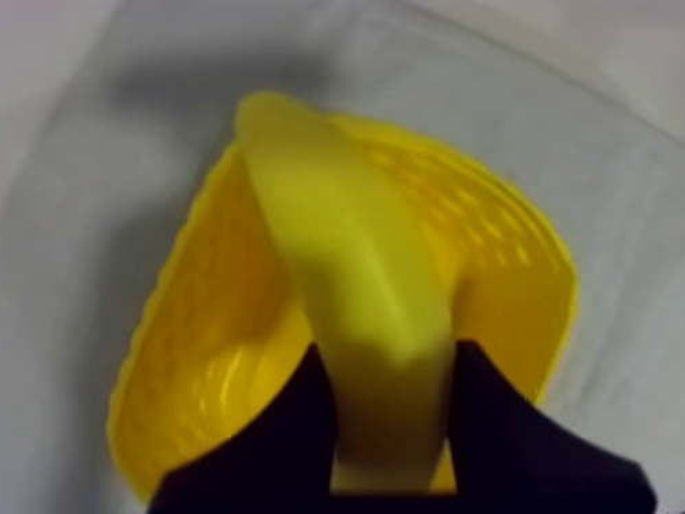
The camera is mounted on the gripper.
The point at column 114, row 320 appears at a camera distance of 36.1 centimeters.
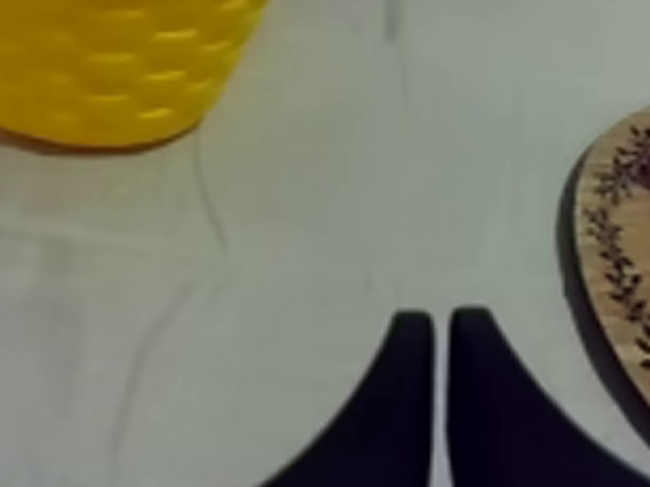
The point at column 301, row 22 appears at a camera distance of 49.1 centimeters.
